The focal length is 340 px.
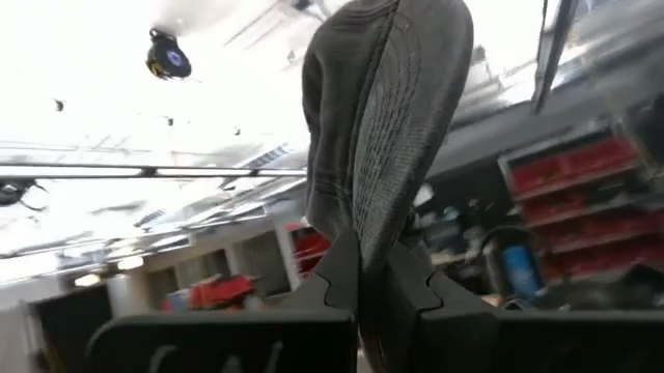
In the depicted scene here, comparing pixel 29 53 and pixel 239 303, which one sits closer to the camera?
pixel 29 53

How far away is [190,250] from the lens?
18.517 ft

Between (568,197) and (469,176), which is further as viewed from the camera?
(469,176)

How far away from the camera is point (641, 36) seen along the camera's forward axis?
375.9 cm

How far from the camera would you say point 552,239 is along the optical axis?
3756 mm

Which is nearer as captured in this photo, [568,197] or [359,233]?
[359,233]

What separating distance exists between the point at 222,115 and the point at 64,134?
139.0cm

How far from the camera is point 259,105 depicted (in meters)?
3.638

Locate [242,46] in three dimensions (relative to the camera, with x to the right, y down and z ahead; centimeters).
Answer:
(-77.1, -119.5, 278.5)

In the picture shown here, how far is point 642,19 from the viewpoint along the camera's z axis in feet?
11.874

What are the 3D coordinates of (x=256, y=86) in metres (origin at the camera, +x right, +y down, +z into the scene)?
(-0.781, -1.030, 3.353)

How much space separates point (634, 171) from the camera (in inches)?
138.21

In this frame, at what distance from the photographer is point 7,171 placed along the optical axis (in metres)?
2.608

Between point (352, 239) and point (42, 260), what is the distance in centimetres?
611.7

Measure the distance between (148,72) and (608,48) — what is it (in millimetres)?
4988

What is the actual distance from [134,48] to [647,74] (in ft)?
16.664

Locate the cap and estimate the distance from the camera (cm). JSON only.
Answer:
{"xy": [384, 114], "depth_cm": 10.0}

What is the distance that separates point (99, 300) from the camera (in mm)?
4280
